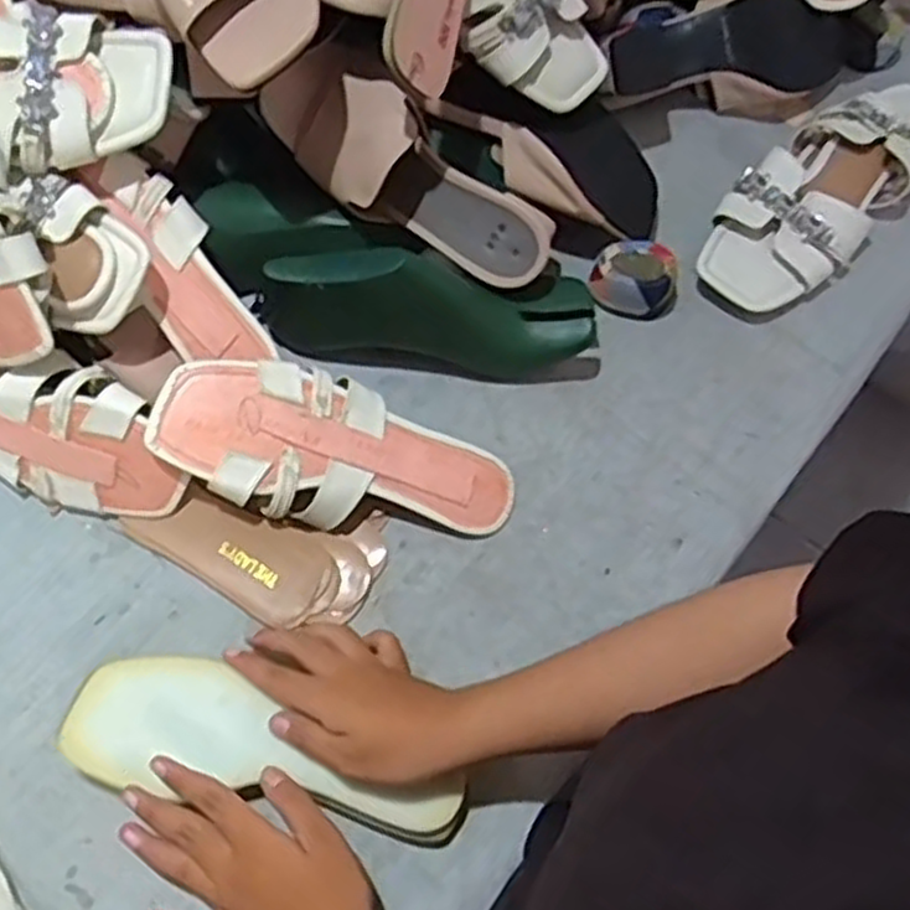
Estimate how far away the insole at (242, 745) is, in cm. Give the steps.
Opposite edges: (71, 707), (467, 781)
True size ≈ 23.8 cm
Apparent size = √((467 − 71)² + (781 − 707)²) = 403 px
Focal length ≈ 910 px
Distance = focal length × true size / apparent size = 910 × 23.8 / 403 = 53.7 cm
